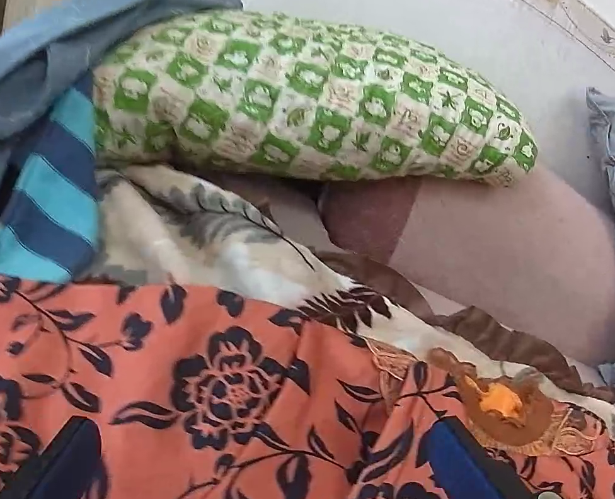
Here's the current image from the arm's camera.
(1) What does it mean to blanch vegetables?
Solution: Boil briefly, then cool quickly
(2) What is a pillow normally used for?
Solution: It supports the head while someone rests or sleeps.
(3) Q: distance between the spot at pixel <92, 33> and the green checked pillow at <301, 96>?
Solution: Approximately 21 centimetres.
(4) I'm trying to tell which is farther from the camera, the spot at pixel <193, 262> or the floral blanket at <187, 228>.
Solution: The floral blanket at <187, 228>.
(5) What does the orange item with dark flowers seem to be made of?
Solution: Fabric
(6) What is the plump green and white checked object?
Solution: A pillow
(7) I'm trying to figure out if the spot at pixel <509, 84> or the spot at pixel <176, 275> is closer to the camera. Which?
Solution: The spot at pixel <176, 275>.
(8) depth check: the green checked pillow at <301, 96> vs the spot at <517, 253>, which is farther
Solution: The spot at <517, 253>.
